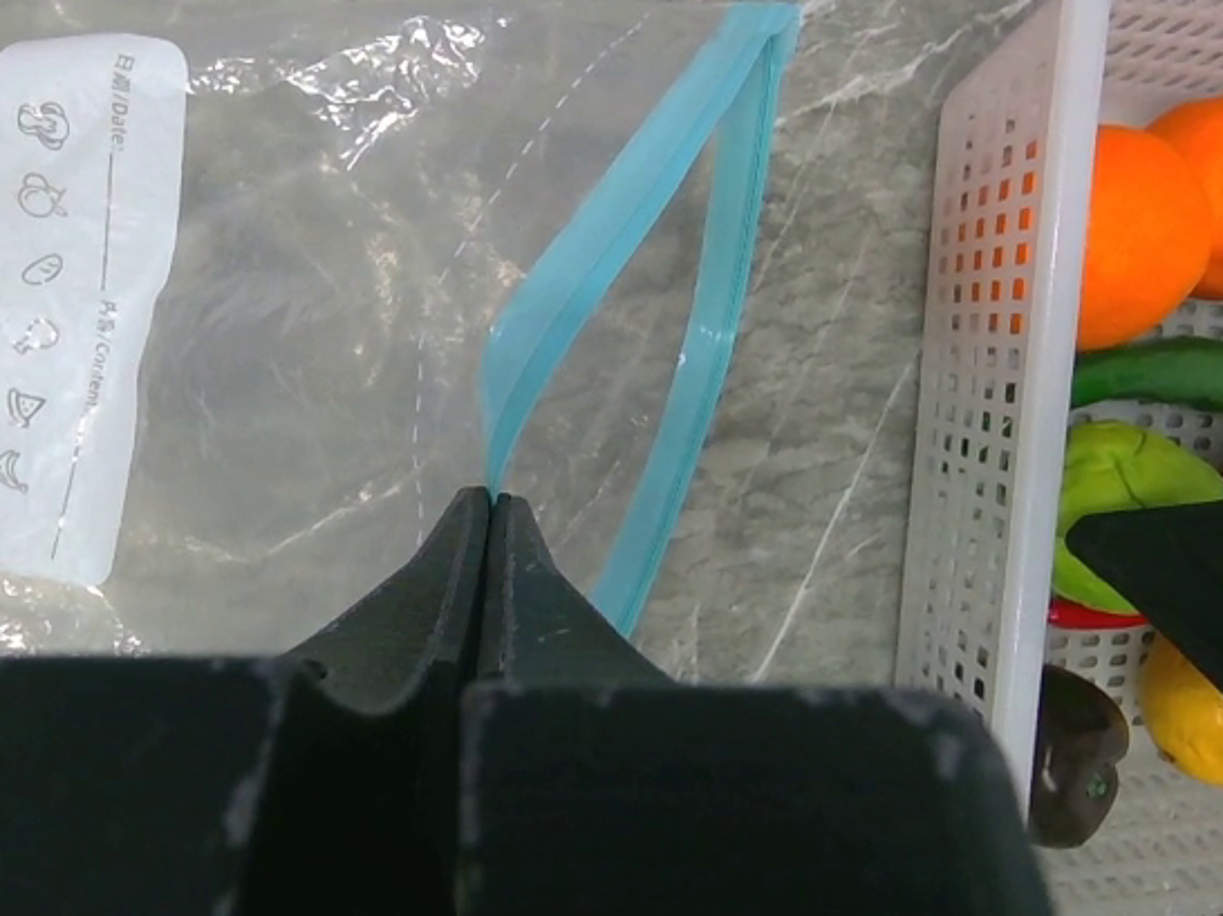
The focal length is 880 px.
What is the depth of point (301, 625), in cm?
30.2
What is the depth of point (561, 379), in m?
0.313
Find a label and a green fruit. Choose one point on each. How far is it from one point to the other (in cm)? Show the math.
Label: at (83, 117), depth ≈ 26.8 cm
Green fruit: at (1121, 469), depth ≈ 29.7 cm
Difference across the image ≈ 35.8 cm
Depth difference = 29.7 - 26.8 = 2.9 cm
Total distance = √(difference across the image² + depth difference²) = √(35.8² + 2.9²) = 35.9 cm
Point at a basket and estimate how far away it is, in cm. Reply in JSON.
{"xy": [1145, 32], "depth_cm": 29.8}
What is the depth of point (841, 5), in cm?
32.1
